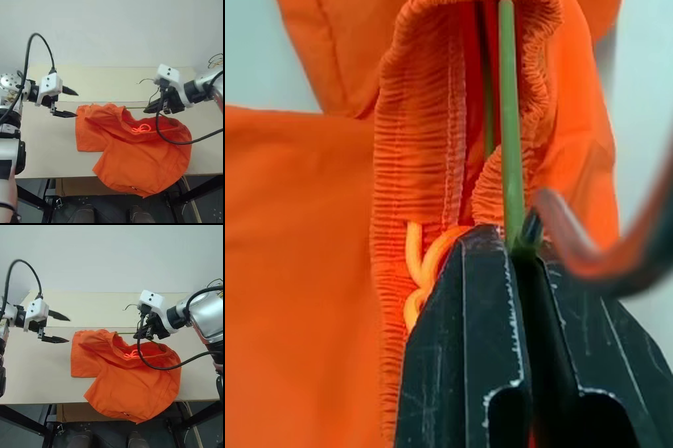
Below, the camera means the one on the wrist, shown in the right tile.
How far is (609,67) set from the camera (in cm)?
26.3

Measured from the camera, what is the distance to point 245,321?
23.3cm

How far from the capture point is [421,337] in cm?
6.8

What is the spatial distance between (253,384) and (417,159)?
149 millimetres

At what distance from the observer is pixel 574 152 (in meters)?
0.142

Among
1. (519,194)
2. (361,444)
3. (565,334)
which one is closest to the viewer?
(565,334)

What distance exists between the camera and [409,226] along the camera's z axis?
0.441 feet

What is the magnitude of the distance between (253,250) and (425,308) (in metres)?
0.189

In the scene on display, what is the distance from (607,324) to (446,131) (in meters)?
0.075

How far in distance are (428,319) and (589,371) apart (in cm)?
2.2

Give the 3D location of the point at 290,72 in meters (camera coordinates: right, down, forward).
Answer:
(-0.082, -0.079, 0.273)

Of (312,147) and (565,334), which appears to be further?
(312,147)

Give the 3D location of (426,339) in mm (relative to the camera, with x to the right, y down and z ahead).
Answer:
(-3, 15, 68)

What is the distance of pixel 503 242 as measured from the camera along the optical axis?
3.35 inches

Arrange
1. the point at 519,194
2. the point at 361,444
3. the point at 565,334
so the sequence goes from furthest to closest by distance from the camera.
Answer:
the point at 361,444 > the point at 519,194 > the point at 565,334

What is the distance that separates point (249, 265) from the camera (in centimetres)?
24.0

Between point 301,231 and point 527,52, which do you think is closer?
point 527,52

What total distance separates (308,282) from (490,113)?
142mm

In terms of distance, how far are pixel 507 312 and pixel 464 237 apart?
21 millimetres

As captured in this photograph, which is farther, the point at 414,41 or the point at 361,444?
the point at 361,444

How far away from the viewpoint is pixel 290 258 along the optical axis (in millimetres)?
241

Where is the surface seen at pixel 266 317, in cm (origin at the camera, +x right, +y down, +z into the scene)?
(-8.0, 4.1, 23.4)

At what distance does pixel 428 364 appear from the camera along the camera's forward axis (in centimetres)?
6.4
